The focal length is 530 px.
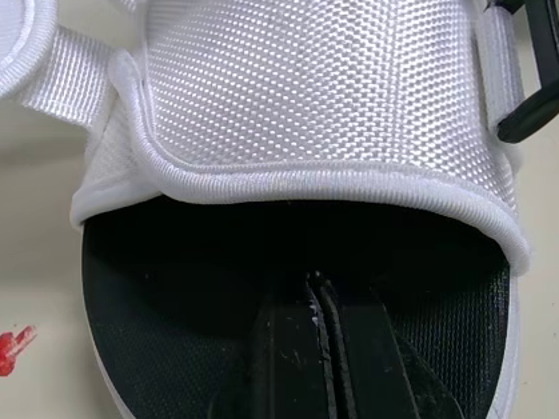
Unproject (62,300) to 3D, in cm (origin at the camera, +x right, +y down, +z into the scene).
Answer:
(-5.3, 2.2, 12.5)

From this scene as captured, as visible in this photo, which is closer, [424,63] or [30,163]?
[424,63]

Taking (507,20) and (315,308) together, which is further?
(507,20)

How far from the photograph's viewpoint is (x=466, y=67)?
10.2 cm

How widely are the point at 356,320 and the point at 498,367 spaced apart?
39 mm

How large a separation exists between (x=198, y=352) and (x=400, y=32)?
0.072 metres

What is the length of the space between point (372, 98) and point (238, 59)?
0.087ft

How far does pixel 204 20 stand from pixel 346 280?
0.194 feet

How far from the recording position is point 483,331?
9.6 centimetres

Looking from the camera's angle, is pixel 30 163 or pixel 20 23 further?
pixel 30 163

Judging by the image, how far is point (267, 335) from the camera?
70 mm

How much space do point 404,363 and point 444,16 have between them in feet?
0.223

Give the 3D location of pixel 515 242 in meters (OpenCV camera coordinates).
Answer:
(0.042, 0.006, 0.094)

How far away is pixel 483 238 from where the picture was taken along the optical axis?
0.104m

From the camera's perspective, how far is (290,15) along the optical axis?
0.320 feet

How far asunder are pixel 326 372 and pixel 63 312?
0.082 m

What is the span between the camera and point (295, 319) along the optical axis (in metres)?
0.071

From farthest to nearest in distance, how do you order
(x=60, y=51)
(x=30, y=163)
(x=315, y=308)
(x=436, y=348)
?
(x=30, y=163)
(x=60, y=51)
(x=436, y=348)
(x=315, y=308)

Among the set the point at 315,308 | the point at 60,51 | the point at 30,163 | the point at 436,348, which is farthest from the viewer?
the point at 30,163

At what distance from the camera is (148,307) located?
113mm

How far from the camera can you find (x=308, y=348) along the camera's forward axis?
0.219ft

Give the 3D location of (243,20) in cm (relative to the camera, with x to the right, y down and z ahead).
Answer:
(-0.7, -3.6, 10.2)

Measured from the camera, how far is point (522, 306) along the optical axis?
0.328 ft
